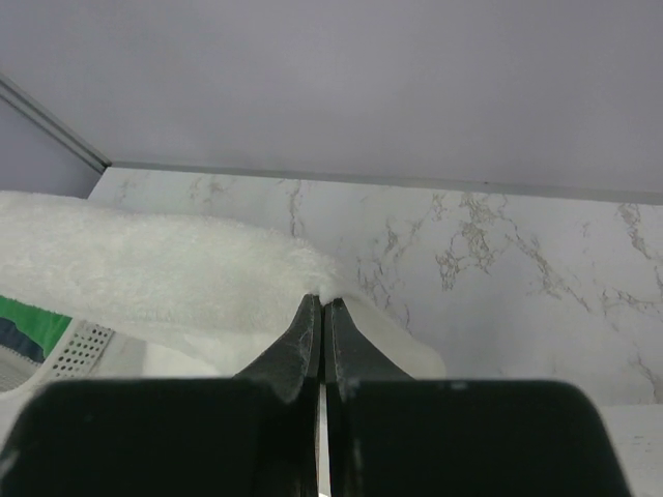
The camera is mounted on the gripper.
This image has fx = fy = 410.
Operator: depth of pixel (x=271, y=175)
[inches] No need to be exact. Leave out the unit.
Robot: 26
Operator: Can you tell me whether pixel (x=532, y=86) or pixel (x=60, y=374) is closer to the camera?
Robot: pixel (x=532, y=86)
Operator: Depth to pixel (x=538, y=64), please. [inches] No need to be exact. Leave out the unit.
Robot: 14
